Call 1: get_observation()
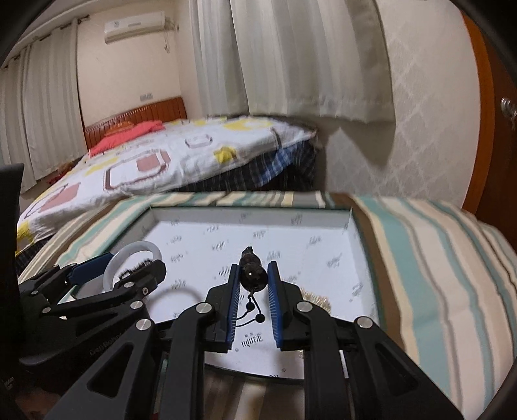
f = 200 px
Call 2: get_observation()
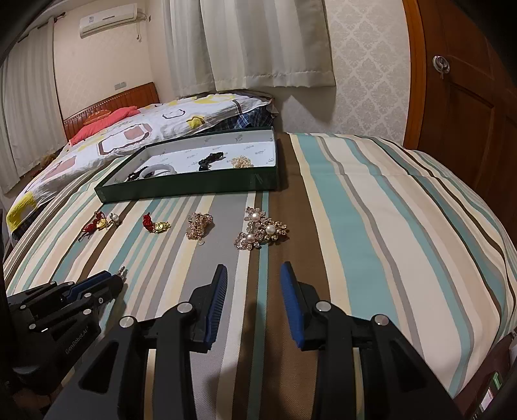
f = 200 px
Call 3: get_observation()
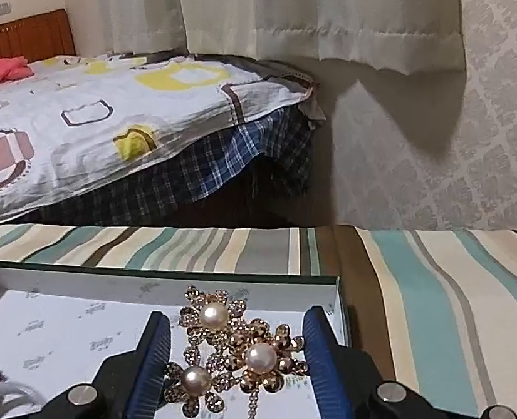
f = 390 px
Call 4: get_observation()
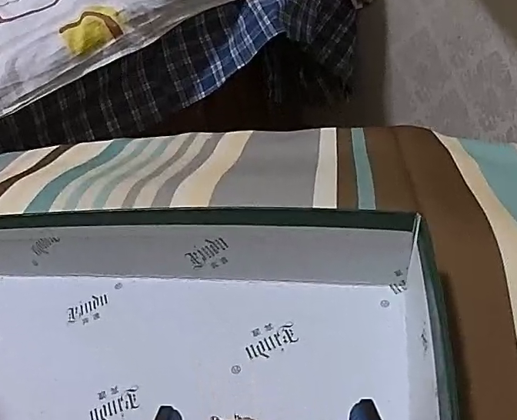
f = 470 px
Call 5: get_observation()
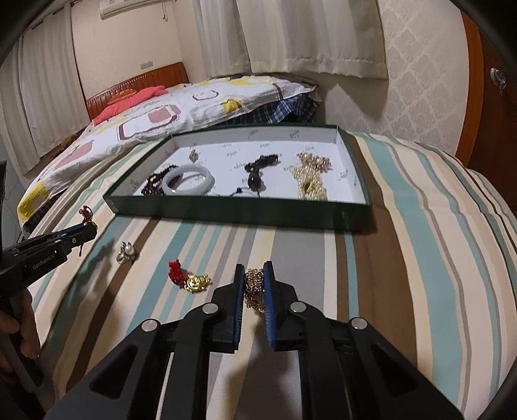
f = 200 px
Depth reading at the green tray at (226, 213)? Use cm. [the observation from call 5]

19.0 cm

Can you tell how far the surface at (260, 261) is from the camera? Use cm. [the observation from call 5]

16.4 cm

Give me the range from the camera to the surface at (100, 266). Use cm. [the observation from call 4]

18.8 cm

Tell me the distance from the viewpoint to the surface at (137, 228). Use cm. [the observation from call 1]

28.9 cm

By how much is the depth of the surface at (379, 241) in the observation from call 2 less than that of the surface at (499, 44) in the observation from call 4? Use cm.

44.3 cm

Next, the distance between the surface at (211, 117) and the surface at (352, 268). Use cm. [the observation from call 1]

157.9 cm

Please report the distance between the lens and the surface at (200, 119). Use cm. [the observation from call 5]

65.1 cm

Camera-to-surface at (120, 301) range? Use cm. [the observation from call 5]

14.5 cm

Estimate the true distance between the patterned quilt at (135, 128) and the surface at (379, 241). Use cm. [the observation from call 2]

98.2 cm

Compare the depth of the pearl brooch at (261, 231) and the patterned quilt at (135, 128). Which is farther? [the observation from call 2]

the patterned quilt

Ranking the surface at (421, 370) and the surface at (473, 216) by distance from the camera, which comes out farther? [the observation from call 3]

the surface at (473, 216)

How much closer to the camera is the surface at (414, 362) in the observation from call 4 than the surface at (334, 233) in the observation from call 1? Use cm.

11.8 cm

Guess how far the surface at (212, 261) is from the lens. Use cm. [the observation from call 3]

34.5 cm

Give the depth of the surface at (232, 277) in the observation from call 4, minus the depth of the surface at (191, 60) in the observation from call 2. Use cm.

-84.7 cm

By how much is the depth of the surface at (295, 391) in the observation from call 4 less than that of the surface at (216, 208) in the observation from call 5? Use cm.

4.5 cm

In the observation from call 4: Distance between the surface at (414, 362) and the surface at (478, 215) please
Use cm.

8.6 cm

